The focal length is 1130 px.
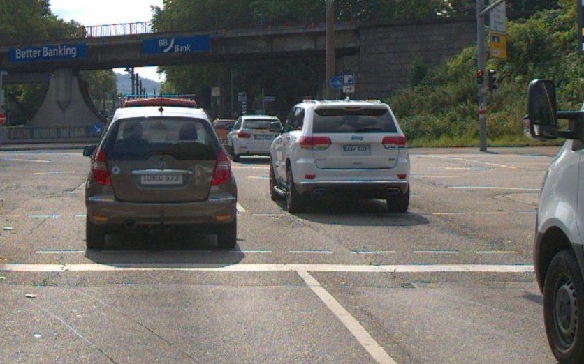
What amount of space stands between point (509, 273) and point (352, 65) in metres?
54.0

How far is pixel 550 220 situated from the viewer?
24.1 ft

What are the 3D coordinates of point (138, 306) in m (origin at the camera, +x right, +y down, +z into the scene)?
(-1.16, 0.90, 8.56)

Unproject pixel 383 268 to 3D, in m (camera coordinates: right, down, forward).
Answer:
(0.87, 0.79, 11.07)

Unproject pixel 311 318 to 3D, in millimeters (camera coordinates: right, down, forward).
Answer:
(138, 926, 8165)

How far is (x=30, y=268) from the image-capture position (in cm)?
1043

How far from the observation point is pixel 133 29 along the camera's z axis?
7246 centimetres

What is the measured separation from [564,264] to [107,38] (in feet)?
219

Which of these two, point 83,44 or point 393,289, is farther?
point 83,44

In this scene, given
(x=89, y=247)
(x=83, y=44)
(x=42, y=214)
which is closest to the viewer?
(x=89, y=247)

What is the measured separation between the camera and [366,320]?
8.14 metres

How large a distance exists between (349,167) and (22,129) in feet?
187

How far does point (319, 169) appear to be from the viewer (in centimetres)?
1798

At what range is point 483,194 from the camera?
20.8 meters

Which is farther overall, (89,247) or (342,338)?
(89,247)

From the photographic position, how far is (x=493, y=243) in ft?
42.9

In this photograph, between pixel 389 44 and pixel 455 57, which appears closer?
pixel 455 57

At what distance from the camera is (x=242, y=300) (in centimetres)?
890

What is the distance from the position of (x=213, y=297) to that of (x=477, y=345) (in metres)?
2.28

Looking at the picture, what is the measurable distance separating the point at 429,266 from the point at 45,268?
3.77 m

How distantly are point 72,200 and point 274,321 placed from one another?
1163cm

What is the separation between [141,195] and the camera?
12.9 meters

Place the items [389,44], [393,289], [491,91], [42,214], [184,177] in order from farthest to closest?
[389,44] > [491,91] > [42,214] > [184,177] > [393,289]
